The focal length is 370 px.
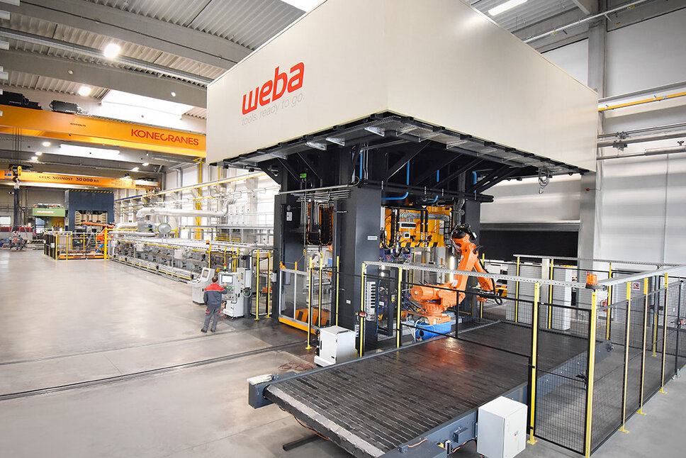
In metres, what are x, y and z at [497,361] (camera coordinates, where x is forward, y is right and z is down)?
(4.73, 2.00, 1.71)

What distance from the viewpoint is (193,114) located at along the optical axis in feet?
53.6

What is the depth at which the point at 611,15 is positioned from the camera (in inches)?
332

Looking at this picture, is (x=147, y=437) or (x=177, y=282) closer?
(x=147, y=437)

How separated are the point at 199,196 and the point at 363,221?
19.3 metres

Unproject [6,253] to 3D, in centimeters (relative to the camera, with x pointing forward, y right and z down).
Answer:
(2520, -2308, 168)

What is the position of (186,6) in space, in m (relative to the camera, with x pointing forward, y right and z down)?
(7.77, -3.30, -4.71)

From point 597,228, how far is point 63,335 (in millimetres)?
11644

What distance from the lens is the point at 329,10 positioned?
4.51 metres

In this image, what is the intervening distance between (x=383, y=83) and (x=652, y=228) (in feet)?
25.1

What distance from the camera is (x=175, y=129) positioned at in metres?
13.4

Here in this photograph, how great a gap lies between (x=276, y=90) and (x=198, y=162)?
20.4 metres

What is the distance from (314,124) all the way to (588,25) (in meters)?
8.21

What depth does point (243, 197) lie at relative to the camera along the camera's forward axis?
64.4ft

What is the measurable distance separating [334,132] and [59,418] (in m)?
4.58

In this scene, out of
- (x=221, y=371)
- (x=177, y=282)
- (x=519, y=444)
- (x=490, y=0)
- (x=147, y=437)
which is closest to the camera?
(x=519, y=444)

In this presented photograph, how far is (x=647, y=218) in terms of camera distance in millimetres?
8000

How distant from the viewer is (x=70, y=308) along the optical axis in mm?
9289

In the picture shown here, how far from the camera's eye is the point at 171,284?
13492 mm

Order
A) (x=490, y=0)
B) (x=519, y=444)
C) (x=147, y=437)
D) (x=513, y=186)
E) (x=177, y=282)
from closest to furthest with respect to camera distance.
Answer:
(x=519, y=444), (x=147, y=437), (x=490, y=0), (x=513, y=186), (x=177, y=282)

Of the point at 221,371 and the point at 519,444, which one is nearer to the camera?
the point at 519,444

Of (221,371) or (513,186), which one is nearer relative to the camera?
(221,371)

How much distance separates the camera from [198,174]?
2456cm
